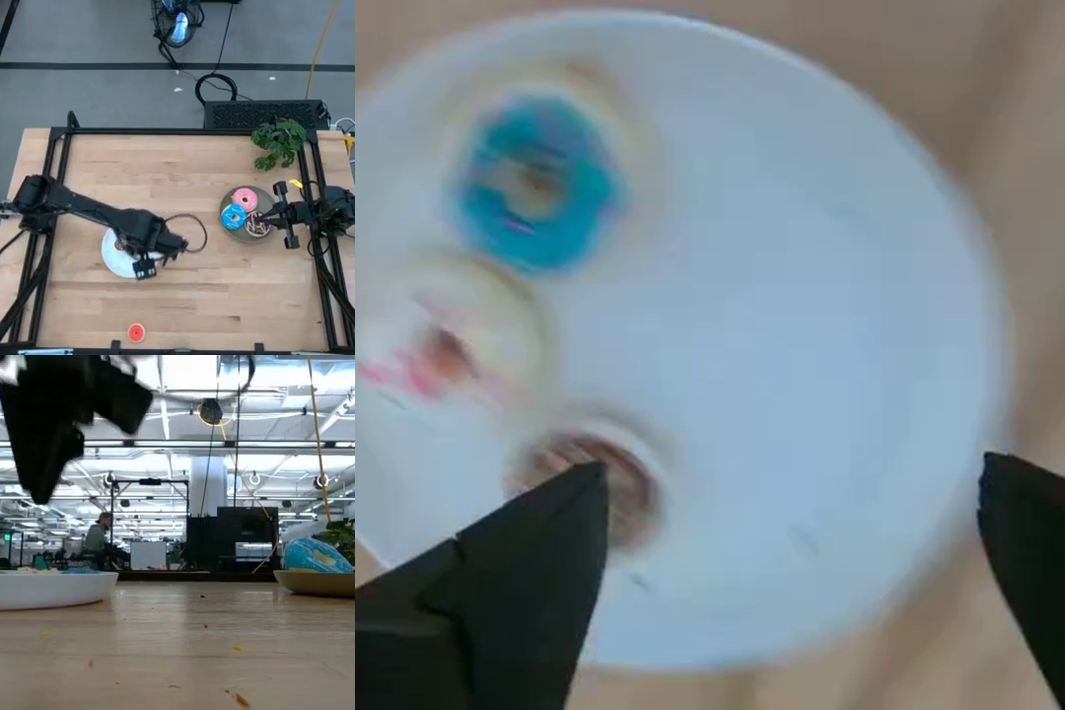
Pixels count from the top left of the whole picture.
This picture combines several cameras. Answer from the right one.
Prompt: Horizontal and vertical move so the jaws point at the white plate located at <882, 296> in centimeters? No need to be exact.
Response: 3 centimetres to the right, 1 centimetre up.

